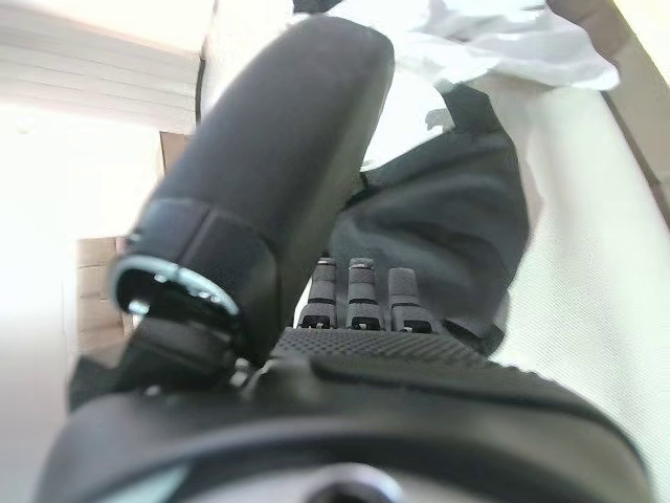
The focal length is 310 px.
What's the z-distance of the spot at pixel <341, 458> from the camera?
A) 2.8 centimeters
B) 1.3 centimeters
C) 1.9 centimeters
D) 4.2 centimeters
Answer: D
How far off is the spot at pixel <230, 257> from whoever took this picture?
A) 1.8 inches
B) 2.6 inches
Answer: A
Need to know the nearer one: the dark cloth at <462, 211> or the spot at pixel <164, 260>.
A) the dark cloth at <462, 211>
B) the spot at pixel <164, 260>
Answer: B
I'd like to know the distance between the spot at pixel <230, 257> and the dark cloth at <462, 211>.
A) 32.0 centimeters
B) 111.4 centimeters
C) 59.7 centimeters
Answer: A
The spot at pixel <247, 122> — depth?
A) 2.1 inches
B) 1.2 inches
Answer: A
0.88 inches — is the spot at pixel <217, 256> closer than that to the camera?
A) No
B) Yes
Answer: A
